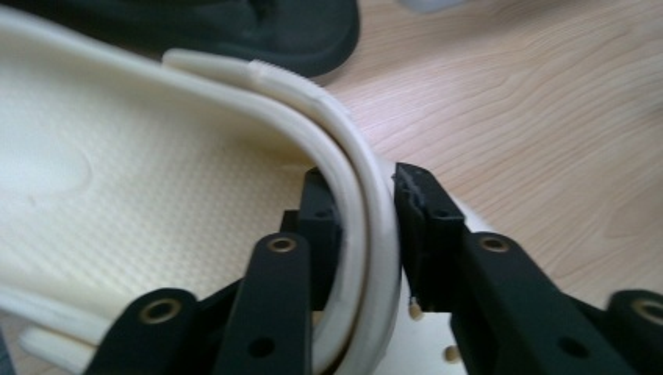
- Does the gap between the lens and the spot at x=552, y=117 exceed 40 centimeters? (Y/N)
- N
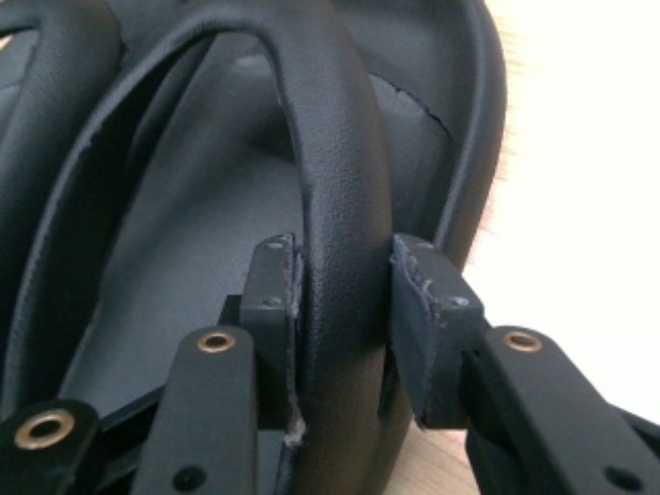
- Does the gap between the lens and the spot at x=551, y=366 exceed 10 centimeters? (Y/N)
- N
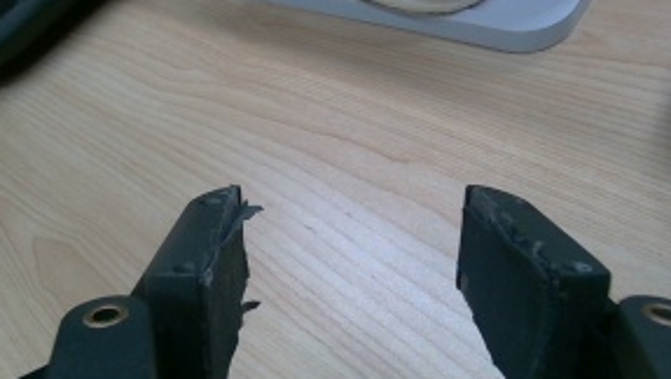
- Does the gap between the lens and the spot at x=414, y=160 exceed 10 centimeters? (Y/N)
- Y
